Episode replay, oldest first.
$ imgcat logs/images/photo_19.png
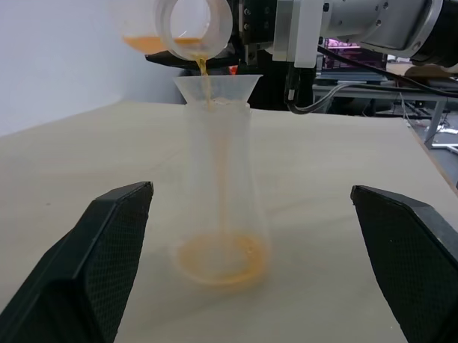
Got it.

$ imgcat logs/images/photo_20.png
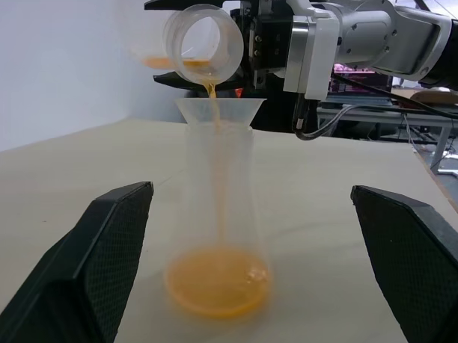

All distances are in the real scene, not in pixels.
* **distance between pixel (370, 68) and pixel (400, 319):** 250mm
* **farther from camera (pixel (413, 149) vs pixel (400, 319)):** Pixel (413, 149)
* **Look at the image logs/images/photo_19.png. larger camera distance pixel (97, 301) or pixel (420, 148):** Pixel (420, 148)
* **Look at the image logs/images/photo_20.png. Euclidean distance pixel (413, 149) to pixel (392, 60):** 485mm
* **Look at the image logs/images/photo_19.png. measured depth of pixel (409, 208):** 72mm
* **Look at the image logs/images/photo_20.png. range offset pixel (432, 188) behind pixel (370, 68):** 202mm
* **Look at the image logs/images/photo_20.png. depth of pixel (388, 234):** 80mm
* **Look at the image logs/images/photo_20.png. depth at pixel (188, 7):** 193mm
